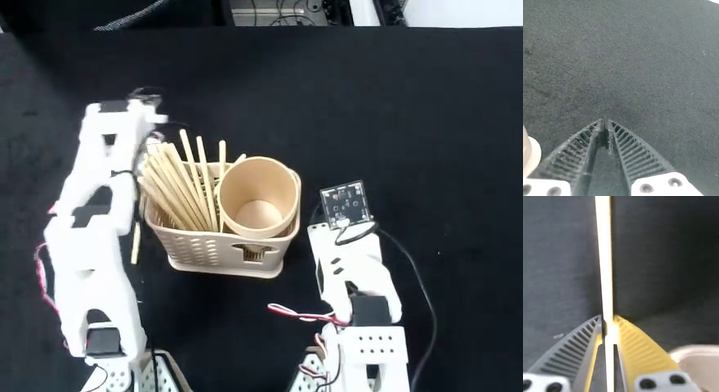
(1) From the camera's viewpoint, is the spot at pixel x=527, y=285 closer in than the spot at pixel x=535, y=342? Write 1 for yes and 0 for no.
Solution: 1
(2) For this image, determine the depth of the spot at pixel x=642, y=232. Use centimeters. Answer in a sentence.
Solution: The spot at pixel x=642, y=232 lies at roughly 10.1 centimeters from the camera.
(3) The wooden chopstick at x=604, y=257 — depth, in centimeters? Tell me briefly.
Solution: The wooden chopstick at x=604, y=257 sits 10.7 centimeters from the camera.
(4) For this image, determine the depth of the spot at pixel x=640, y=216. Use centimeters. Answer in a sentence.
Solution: The distance from the camera to the spot at pixel x=640, y=216 is 9.6 centimeters.
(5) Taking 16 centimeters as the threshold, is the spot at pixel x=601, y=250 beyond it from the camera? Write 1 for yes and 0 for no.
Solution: 0
